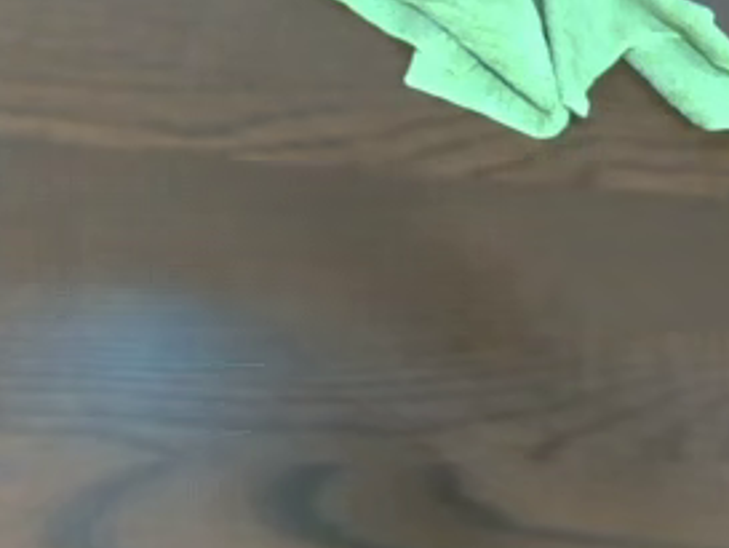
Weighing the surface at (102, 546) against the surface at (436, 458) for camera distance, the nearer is the surface at (102, 546).
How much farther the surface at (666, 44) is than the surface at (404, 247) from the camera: 12.2 centimeters.
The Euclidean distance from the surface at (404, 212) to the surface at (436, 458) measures 14.8 centimeters.
